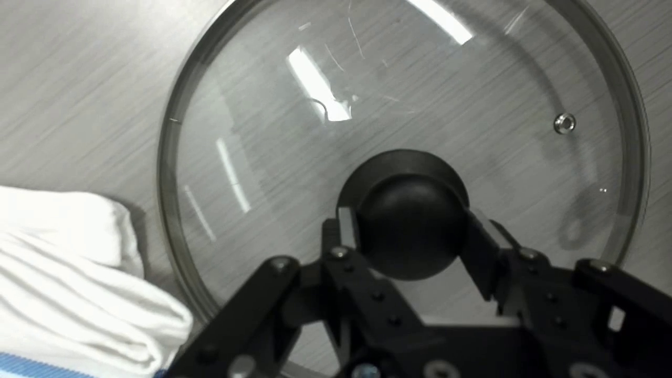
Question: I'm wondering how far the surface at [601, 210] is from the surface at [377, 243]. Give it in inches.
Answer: 6.3 in

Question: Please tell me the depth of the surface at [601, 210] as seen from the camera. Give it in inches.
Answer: 9.0 in

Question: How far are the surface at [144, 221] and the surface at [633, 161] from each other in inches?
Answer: 11.0 in

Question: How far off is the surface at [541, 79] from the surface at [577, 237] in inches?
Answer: 3.8 in

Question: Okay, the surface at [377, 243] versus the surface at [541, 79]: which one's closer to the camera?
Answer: The surface at [377, 243]

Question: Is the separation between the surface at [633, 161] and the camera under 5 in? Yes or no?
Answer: No

